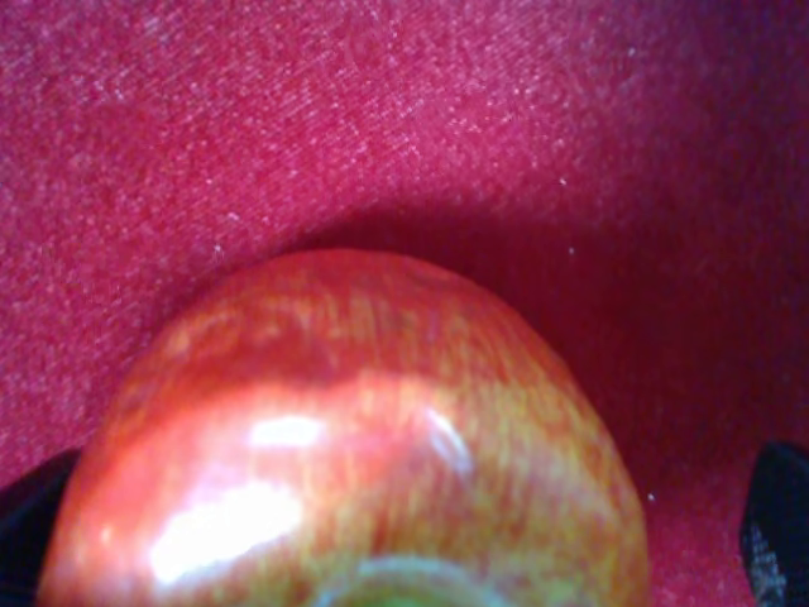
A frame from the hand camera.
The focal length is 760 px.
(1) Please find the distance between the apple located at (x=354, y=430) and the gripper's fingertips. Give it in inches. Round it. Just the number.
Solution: 2
